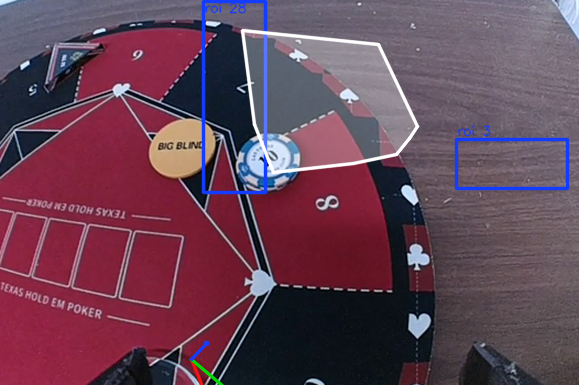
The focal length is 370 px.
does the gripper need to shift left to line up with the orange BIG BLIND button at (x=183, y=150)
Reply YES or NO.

YES.

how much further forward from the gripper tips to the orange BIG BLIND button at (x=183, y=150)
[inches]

About 6.8 inches.

